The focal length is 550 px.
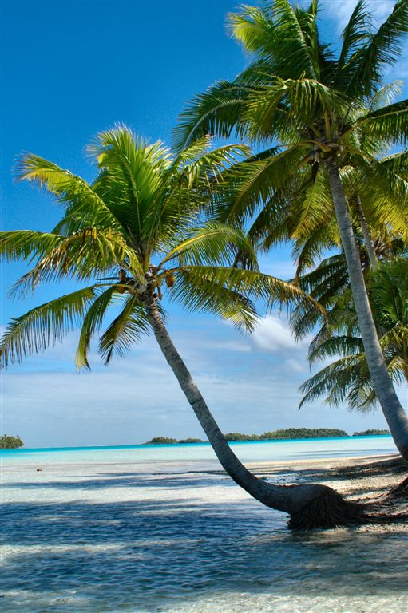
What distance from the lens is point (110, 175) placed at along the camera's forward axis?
9.88 metres

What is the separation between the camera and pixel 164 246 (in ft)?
33.4

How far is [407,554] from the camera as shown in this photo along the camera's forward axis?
260 inches

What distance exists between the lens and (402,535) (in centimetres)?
774

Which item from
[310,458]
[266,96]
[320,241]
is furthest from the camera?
[310,458]

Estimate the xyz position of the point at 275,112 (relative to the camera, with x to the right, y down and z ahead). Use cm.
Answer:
(148, -400, 1128)

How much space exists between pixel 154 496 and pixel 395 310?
861cm

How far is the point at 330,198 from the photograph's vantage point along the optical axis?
13.6 m

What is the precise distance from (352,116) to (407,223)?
2746 mm

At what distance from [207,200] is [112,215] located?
214 centimetres

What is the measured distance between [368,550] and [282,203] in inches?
316

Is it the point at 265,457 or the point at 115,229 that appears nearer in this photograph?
the point at 115,229

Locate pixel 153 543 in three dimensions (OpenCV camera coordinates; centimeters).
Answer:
(-80, 379, 873)

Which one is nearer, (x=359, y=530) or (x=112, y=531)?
(x=359, y=530)

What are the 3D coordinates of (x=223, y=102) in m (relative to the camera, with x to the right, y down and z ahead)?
(0.39, -4.19, 11.23)

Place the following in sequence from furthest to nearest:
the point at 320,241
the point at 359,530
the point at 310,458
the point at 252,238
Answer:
1. the point at 310,458
2. the point at 320,241
3. the point at 252,238
4. the point at 359,530

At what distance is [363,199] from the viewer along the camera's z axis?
12.5 meters

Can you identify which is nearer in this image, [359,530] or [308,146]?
[359,530]

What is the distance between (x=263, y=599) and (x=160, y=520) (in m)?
6.25

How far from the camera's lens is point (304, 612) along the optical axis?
194 inches

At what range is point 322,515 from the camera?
874 centimetres

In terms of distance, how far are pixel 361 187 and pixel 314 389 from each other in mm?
9878

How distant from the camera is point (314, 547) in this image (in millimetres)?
7508
